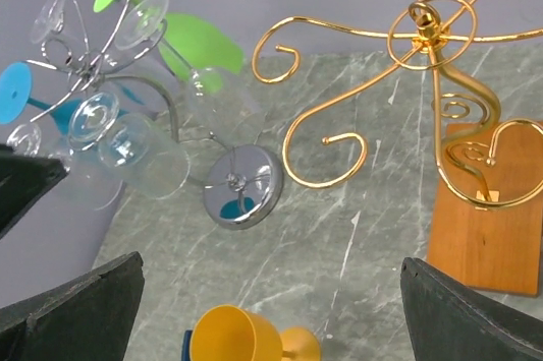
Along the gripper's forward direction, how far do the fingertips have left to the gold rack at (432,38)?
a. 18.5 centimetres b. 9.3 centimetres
a

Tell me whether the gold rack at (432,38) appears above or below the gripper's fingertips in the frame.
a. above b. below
a

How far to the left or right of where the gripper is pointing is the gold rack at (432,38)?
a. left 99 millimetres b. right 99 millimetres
b

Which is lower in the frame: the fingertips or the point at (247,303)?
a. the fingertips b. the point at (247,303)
b

